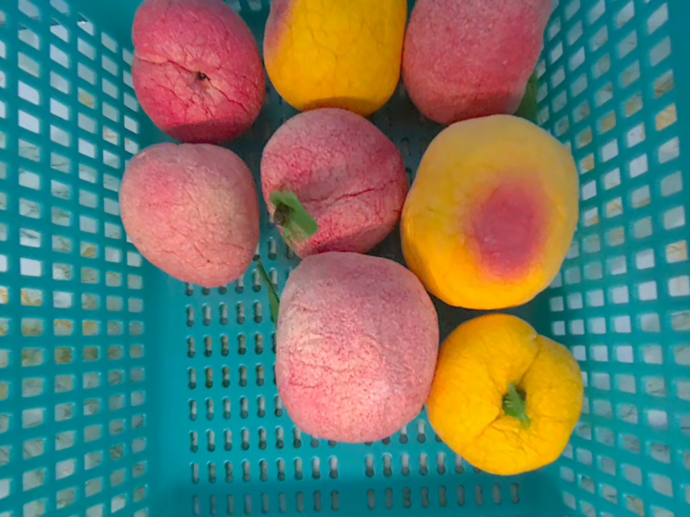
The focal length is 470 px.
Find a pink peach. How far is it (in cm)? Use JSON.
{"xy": [197, 53], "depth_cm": 19.8}
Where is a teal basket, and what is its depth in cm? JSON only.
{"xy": [107, 451], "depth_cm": 20.7}
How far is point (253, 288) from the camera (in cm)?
24.9
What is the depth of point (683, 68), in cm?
15.4
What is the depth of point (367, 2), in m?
0.191
